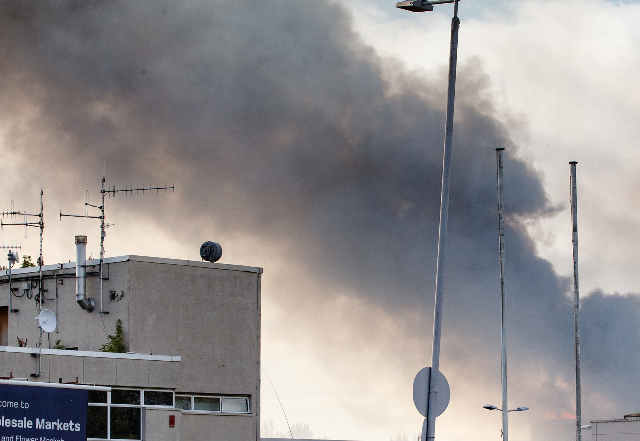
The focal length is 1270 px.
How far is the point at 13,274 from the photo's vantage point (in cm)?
4748

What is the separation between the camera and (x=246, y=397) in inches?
1691

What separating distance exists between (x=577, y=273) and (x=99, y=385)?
17302 millimetres

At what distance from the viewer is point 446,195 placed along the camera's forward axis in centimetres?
1644

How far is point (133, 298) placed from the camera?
1682 inches

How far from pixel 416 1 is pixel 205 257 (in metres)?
33.5

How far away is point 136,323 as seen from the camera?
4253 centimetres

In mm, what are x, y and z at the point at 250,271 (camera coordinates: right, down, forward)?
(-2435, 1808, 44663)

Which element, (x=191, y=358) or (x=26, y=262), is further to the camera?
(x=26, y=262)

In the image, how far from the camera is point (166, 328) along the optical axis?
4261 cm

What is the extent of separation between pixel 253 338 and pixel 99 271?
228 inches

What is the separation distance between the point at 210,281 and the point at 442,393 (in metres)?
28.8

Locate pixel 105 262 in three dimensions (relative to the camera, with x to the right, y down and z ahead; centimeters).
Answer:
(-735, 145, 4388)

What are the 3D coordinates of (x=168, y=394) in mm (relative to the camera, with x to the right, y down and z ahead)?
(-4341, 5003, 36426)

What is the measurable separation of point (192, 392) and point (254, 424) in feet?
7.77

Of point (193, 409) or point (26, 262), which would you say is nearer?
point (193, 409)

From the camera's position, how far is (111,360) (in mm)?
35947

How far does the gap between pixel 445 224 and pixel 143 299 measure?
2783cm

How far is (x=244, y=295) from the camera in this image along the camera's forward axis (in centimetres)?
4416

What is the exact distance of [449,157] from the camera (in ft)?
54.5
